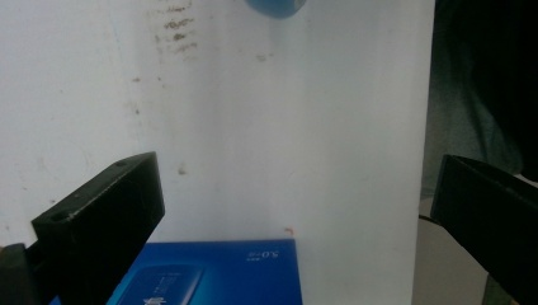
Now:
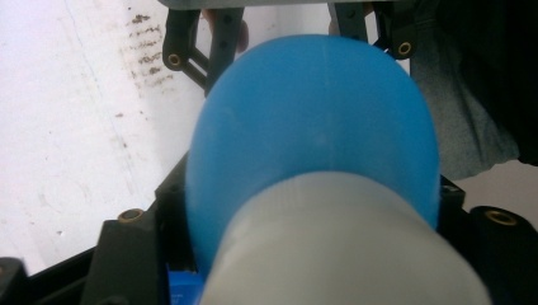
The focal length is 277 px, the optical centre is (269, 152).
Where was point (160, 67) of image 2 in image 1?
[185, 34]
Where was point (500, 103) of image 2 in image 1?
[509, 111]
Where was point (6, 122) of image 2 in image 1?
[17, 76]
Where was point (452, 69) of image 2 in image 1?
[463, 76]
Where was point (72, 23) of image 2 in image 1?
out of view
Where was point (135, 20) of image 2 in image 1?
out of view
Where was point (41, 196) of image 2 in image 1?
[39, 159]
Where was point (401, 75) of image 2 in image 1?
moved
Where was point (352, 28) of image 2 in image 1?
out of view
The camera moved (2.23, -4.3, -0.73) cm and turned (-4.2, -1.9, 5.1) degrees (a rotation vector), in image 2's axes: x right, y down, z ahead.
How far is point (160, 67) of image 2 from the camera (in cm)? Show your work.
In image 1: (185, 34)
Lens distortion: small
With the camera's turn undone = (185, 34) rotated by (4.2, 1.9, -5.1) degrees = (181, 18)
Shift in y = 18 - 67 = -49 px
Pixels from centre = 18 - 152 = -134 px
Depth = (focal length * move down - pixels from centre * move ahead) / shift = (277 * (-4.3) - (-134) * (-0.73)) / (-49) = (-1191.1 - 97.82) / (-49) = -1288.92 / (-49) = 26.3 cm
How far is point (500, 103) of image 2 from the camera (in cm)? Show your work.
In image 1: (509, 111)
Lens distortion: small
With the camera's turn undone = (509, 111) rotated by (4.2, 1.9, -5.1) degrees = (524, 66)
Shift in y = 66 - 103 = -37 px
Pixels from centre = 66 - 152 = -86 px
Depth = (focal length * move down - pixels from centre * move ahead) / shift = (277 * (-4.3) - (-86) * (-0.73)) / (-37) = (-1191.1 - 62.78) / (-37) = -1253.88 / (-37) = 33.9 cm
